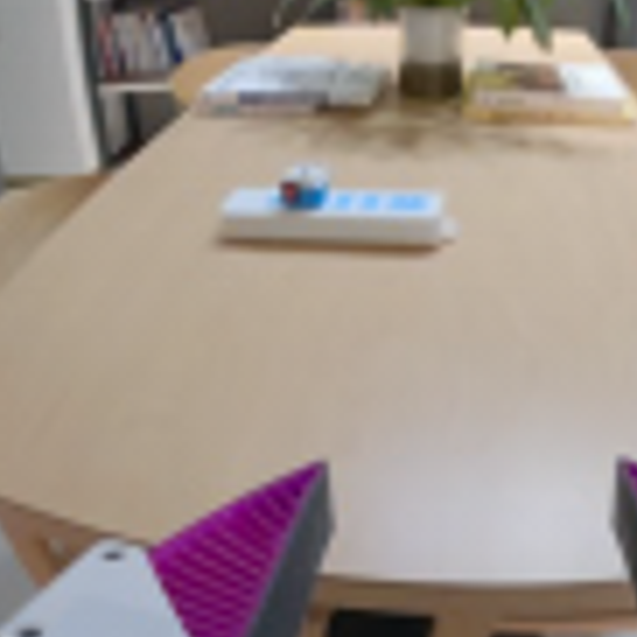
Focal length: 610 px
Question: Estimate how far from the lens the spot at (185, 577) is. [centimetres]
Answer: 10.8

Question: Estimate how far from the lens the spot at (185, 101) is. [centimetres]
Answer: 105.5

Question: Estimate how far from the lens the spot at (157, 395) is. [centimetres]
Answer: 39.9

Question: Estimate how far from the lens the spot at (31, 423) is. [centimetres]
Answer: 38.1

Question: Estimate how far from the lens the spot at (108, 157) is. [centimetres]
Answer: 265.8

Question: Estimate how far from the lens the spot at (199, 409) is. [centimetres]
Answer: 38.5

